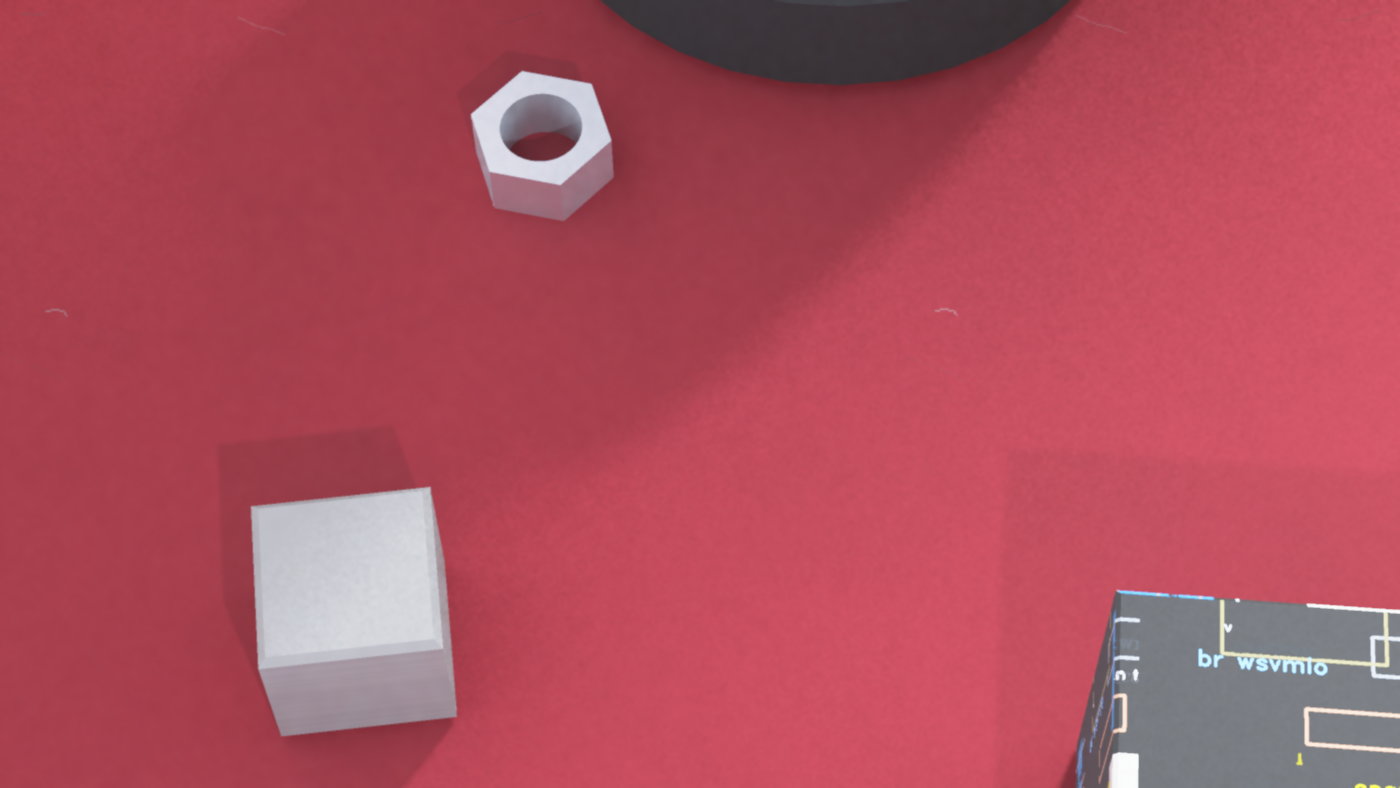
Let me know the depth of the cube located at (352, 611). Reply in plain English.
Answer:
I'd estimate 522 mm.
Let me know the depth of the spot at pixel (1064, 57). Reply in plain English.
Answer:
I'd estimate 622 mm.
Let me know the depth of the nut located at (536, 114). Reply in plain English.
Answer:
I'd estimate 608 mm.
Let me know the depth of the spot at pixel (1369, 199). Reply in plain English.
Answer:
I'd estimate 603 mm.
Let me know the depth of the spot at pixel (763, 63). Reply in plain English.
Answer:
I'd estimate 611 mm.
Let me know the depth of the spot at pixel (310, 686). Reply in plain English.
Answer:
I'd estimate 527 mm.
